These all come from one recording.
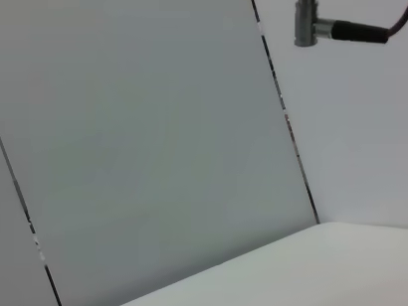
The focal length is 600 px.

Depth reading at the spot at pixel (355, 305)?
22.8 in
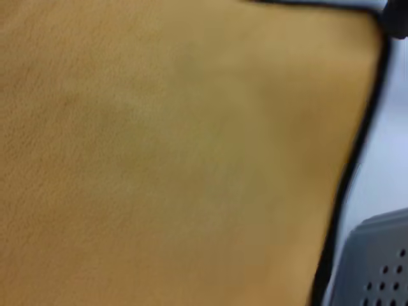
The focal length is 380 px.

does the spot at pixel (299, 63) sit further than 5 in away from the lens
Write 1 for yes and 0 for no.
1
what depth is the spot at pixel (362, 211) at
12.5 in
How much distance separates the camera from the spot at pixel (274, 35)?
13.2 in
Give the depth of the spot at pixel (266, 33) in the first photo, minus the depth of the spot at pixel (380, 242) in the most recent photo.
24.1 in
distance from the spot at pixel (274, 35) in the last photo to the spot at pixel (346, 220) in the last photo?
6.6 in
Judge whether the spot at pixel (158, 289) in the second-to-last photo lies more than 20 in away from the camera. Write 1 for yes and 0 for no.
1
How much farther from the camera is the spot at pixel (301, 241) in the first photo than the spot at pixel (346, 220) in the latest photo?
20.8 in
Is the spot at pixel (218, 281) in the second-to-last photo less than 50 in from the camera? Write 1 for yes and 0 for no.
1
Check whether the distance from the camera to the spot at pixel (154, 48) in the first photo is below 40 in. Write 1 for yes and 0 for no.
1
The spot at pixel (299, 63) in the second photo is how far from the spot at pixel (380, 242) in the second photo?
6.1 in
